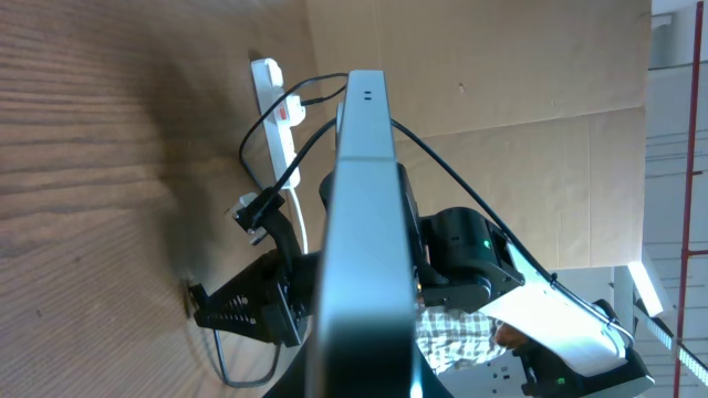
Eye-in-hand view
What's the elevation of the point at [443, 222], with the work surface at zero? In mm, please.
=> 247mm
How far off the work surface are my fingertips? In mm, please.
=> 208mm
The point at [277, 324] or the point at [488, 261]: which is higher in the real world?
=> the point at [488, 261]
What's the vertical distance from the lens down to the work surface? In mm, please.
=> 228mm
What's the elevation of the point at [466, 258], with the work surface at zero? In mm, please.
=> 259mm
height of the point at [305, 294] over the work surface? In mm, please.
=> 124mm
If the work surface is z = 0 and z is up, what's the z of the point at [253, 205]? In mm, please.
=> 87mm
